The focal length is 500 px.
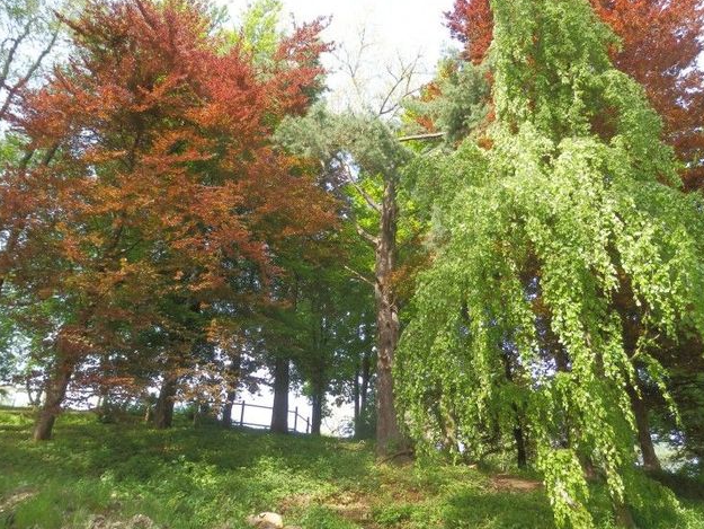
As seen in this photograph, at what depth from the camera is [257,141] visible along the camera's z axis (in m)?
11.9

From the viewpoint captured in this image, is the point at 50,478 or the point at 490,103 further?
the point at 490,103

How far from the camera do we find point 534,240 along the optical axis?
228 inches

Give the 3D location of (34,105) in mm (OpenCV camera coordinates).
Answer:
(-6255, -3132, 9898)

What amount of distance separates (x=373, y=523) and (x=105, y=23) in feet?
38.2

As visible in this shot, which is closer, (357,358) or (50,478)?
(50,478)

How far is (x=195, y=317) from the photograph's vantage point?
40.0 feet

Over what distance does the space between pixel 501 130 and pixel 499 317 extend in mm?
2998

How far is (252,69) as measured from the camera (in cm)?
1331

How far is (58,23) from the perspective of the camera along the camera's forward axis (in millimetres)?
14543

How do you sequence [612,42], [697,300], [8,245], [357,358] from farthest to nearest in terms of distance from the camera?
[357,358] → [8,245] → [612,42] → [697,300]

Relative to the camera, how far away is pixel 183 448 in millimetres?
10961

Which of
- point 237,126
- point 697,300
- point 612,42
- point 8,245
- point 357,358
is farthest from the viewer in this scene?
point 357,358

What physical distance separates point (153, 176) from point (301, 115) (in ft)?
19.5

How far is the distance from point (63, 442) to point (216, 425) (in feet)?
20.2

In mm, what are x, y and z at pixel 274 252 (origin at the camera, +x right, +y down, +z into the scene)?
(-2252, -363, 14504)

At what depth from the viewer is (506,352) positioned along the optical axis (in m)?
11.0

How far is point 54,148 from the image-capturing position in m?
11.9

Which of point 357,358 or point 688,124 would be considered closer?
point 688,124

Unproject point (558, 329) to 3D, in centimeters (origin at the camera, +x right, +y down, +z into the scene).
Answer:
(235, 74, 565)

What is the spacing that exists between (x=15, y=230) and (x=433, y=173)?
768cm

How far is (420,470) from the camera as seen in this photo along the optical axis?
7889mm

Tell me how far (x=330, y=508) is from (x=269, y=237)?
7413mm
